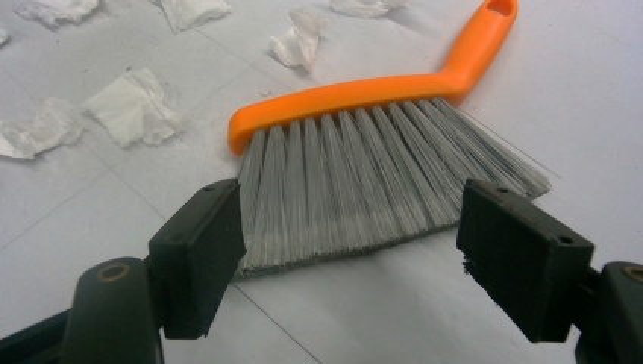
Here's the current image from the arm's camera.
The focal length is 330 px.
(1) The surface at x=153, y=119 vs the brush seen at x=357, y=163: is the first one farther from the camera? Write 1 for yes and 0 for no.
Solution: 1
(2) The surface at x=526, y=267 vs the surface at x=451, y=41: is the first one farther from the camera? Write 1 for yes and 0 for no.
Solution: 0
(3) The surface at x=483, y=193 vs the surface at x=225, y=102: is the first one farther from the camera? Write 1 for yes and 0 for no.
Solution: 0
(4) Measure how far the brush seen at x=357, y=163 and the surface at x=526, y=267 are from each other.
Solution: ~0.079 m
(5) What's the camera depth reading for the surface at x=552, y=254?
Solution: ~0.064 m
(6) what is distance between the surface at x=225, y=102 and the surface at x=483, y=193
Solution: ~0.136 m
(7) Tell me the distance from the camera to the surface at x=519, y=211.
Solution: ~0.074 m
